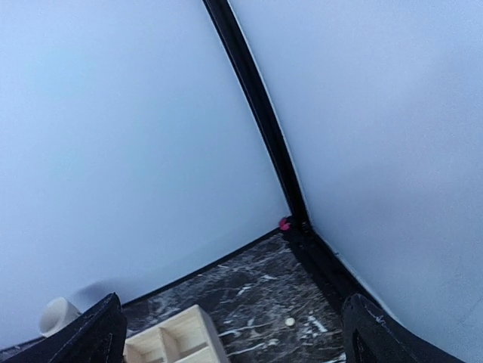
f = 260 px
[request] Which side of the fingers is the compartmented wooden box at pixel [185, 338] on, and how far over? Tell me briefly.
[reply] Just about 85 mm to the left.
[request] Up or down, and how much, to bring the fingers in line with the compartmented wooden box in the wrist camera picture? Tell me briefly.
[reply] Target offset 318 mm down.
[request] Would the gripper still be short of the compartmented wooden box after advancing 400 mm in the direction it points? Return a boolean.
[reply] false
